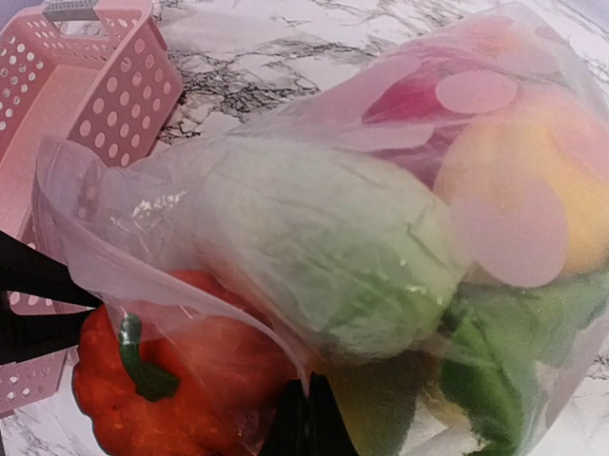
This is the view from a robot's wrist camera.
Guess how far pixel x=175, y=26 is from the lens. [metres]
0.255
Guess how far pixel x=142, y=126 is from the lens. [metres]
0.199
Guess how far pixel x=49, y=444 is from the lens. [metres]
0.174
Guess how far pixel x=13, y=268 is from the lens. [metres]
0.072
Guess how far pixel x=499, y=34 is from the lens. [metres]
0.228
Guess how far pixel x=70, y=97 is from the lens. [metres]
0.246
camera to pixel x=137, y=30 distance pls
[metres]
0.148
